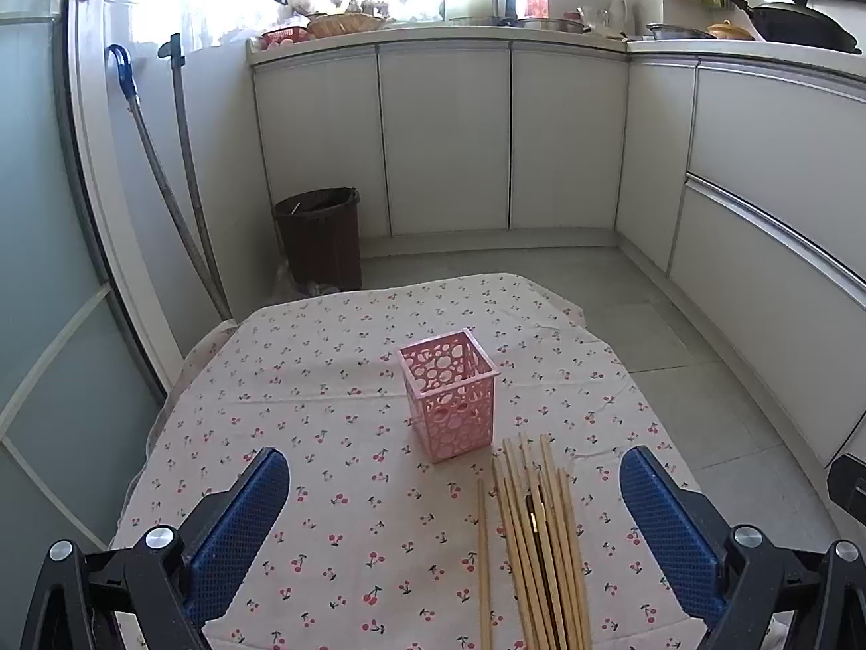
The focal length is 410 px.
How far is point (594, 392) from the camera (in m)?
0.471
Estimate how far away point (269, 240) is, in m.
1.183
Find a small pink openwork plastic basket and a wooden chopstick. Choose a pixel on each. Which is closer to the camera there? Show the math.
Small pink openwork plastic basket: pixel (447, 370), depth ≈ 42.0 cm
Wooden chopstick: pixel (484, 538), depth ≈ 32.3 cm
Comparison: 32.3 < 42.0
Closer: wooden chopstick
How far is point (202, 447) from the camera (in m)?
0.402
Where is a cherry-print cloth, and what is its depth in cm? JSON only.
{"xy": [348, 635], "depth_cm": 24.9}
